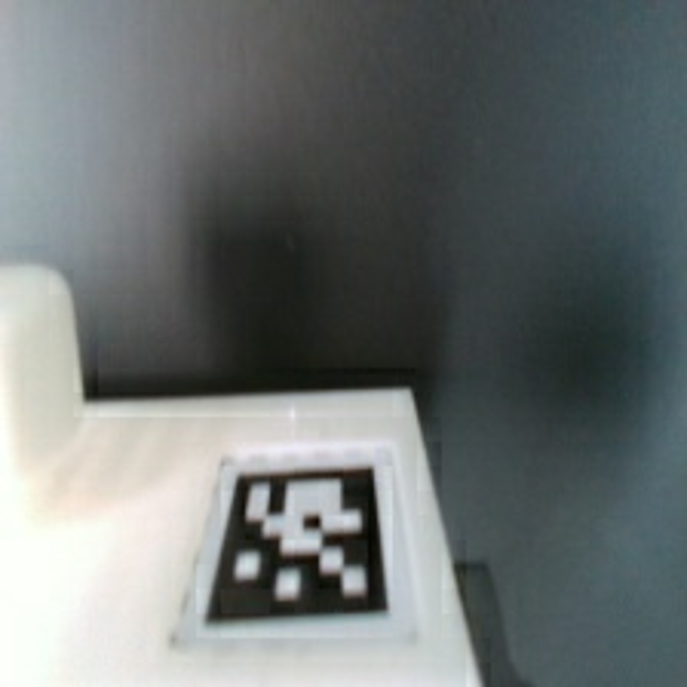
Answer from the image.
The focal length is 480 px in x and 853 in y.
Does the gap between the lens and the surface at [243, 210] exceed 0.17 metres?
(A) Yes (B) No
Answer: (B)
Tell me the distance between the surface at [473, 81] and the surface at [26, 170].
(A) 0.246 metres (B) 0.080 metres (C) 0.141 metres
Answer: (B)
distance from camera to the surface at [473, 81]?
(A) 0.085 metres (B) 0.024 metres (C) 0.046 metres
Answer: (A)
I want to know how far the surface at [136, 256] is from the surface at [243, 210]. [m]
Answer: 0.021 metres
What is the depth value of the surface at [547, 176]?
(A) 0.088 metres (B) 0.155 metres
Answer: (A)
